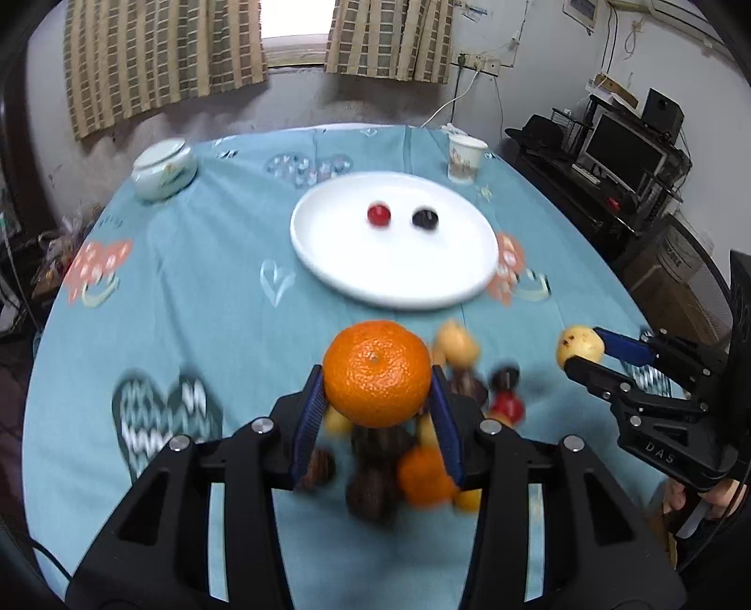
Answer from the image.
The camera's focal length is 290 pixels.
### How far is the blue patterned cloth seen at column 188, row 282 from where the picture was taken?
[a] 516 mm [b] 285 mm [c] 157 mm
b

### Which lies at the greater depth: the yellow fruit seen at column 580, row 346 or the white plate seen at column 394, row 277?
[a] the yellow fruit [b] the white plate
b

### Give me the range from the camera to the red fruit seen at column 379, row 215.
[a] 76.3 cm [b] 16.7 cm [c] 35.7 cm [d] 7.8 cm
c

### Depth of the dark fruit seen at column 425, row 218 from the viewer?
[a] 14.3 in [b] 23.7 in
a

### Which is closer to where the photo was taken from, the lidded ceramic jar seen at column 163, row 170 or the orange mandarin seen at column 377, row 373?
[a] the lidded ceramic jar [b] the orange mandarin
b

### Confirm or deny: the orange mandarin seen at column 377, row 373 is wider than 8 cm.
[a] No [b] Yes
a

